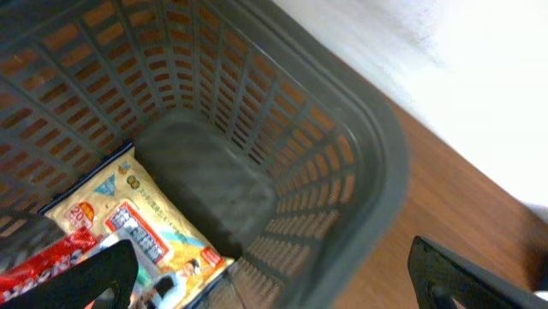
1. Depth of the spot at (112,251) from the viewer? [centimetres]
approx. 8.2 centimetres
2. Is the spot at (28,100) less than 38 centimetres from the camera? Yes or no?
yes
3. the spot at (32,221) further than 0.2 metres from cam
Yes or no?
yes
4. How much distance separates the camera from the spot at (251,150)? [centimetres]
approx. 40.5 centimetres
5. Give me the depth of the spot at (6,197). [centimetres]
approx. 29.7 centimetres
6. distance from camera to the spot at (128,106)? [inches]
approx. 13.9 inches
